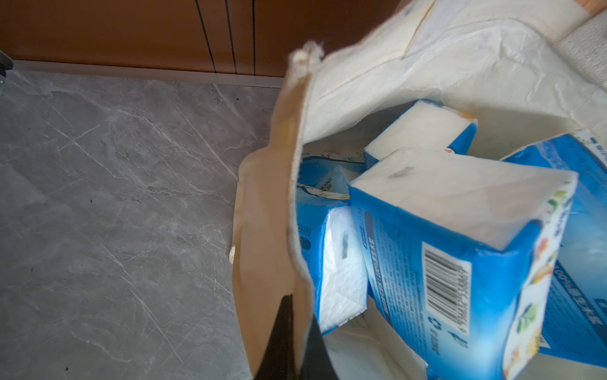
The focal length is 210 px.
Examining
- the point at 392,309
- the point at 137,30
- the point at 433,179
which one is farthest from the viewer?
the point at 137,30

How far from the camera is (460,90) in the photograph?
0.596 ft

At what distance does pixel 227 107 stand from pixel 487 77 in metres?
0.349

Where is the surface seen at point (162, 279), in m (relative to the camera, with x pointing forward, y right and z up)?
(0.310, -0.199, -0.125)

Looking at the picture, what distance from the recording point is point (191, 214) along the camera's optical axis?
0.333 meters

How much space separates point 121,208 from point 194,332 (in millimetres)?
202

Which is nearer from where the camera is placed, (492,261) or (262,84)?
(492,261)

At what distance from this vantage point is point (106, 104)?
34.2cm

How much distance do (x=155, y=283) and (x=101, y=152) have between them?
207mm

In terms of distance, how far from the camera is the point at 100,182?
0.319 m

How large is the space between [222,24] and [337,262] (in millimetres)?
345

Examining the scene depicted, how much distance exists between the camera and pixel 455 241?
9.2 centimetres

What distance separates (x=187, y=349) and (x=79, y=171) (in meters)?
0.293

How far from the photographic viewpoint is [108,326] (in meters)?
0.288

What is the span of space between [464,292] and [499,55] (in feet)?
0.518

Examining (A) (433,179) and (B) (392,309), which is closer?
(A) (433,179)

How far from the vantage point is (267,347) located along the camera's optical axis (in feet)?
0.217

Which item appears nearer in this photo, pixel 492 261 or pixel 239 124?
pixel 492 261

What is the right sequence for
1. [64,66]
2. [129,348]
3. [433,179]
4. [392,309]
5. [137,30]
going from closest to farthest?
[433,179] → [392,309] → [129,348] → [137,30] → [64,66]

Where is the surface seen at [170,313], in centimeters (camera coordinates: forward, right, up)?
(30.4, -18.3, -16.9)

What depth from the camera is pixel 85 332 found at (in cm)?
28.3

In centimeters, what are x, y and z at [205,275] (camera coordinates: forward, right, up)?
(32.1, -14.1, -12.4)

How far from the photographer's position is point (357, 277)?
0.162 metres
